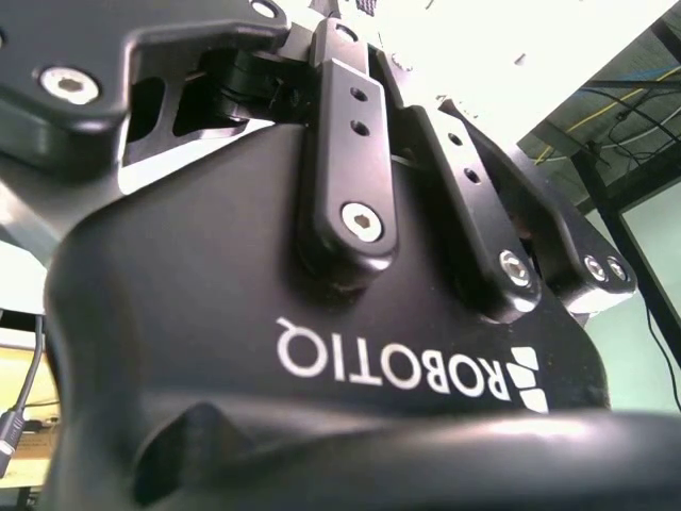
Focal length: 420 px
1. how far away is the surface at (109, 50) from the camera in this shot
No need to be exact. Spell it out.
Seventy-three millimetres.
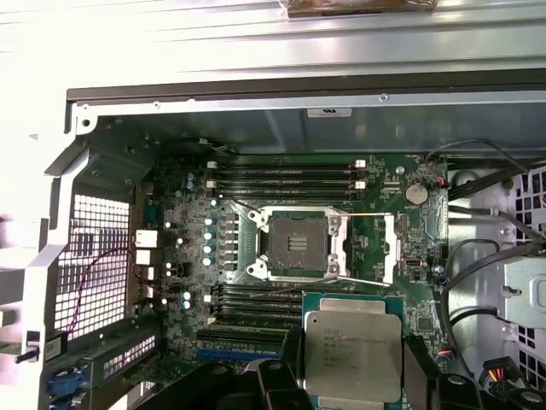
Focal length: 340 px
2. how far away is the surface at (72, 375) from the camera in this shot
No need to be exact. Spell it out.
Two hundred thirty-four millimetres.
